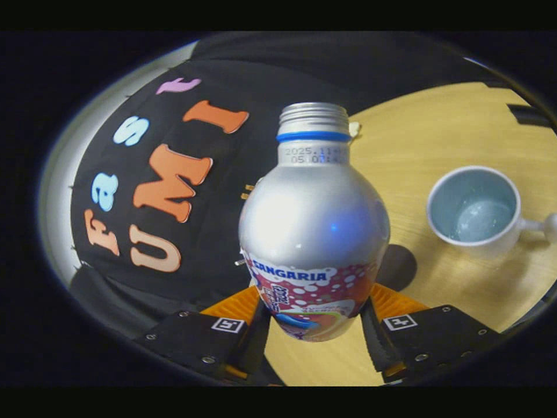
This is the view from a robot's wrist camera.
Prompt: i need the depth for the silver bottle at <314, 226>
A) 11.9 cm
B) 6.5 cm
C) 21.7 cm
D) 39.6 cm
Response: B

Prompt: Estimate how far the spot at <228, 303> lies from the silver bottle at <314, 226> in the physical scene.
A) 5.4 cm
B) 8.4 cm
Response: B

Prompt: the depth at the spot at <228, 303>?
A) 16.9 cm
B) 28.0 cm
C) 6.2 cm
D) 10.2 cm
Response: D

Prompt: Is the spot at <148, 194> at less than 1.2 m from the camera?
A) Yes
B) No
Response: A

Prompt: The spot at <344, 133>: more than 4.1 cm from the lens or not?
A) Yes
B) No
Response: A

